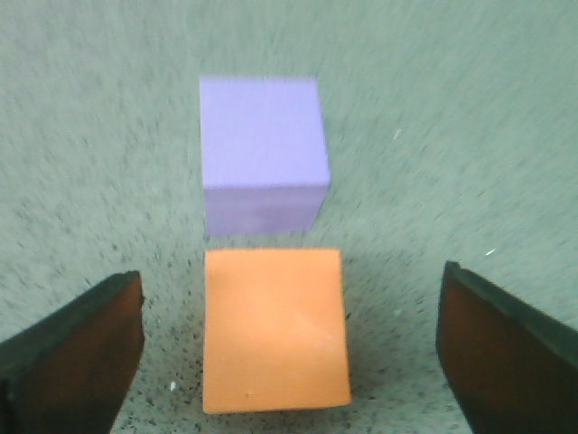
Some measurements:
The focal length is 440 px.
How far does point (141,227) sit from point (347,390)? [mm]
Roughly 145 mm
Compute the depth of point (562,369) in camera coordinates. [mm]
Roughly 68 mm
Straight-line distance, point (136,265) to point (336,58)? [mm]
Roughly 202 mm
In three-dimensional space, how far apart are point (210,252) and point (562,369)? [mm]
Roughly 143 mm
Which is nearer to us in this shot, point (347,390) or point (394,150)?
Point (347,390)
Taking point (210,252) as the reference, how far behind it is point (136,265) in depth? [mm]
Roughly 52 mm
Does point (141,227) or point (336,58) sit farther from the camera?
Point (336,58)
